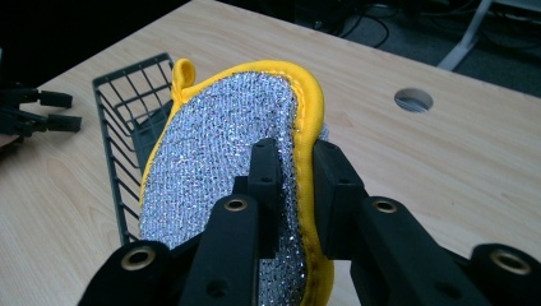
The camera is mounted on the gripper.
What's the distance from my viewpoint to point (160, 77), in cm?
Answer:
Depth: 47.5 cm.
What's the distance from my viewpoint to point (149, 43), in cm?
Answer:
Depth: 54.9 cm.
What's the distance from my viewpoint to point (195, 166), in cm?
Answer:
Depth: 11.7 cm.
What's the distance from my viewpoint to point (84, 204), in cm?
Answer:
Depth: 33.3 cm.
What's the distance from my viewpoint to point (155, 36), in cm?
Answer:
Depth: 56.7 cm.
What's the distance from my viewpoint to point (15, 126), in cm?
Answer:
Depth: 34.8 cm.
